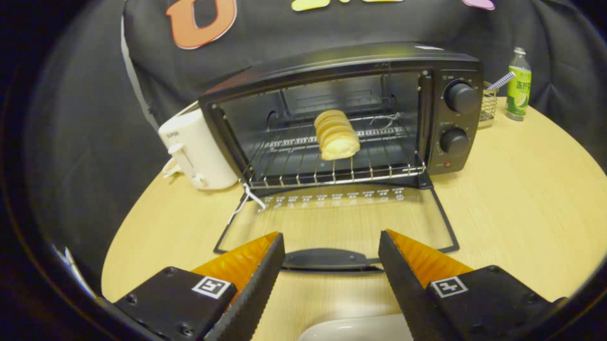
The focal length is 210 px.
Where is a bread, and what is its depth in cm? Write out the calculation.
Position in the image: (336, 135)
Edge pixels: (317, 138), (354, 130)
Size in pixels = √((354 - 317)² + (138 - 130)²) = 38 px
Physical size ≈ 4.6 cm
Distance from the camera = focal length · physical size / size in pixels = 210 · 4.6 / 38 = 25.4 cm
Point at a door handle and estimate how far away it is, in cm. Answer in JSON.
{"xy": [329, 258], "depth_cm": 16.1}
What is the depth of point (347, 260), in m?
0.157
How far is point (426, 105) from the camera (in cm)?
19.3
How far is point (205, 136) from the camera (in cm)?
26.6
